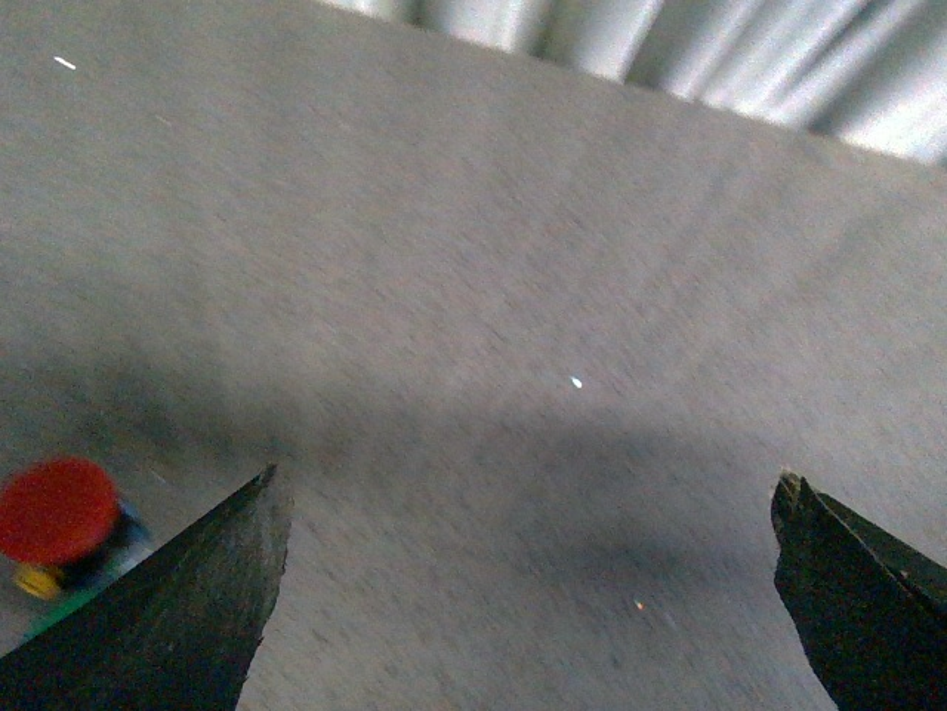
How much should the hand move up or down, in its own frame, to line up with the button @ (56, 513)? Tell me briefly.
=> Go 6.0 centimeters down.
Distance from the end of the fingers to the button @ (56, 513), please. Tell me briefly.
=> Straight-line range from the fingertips to the button @ (56, 513): 16.0 centimeters.
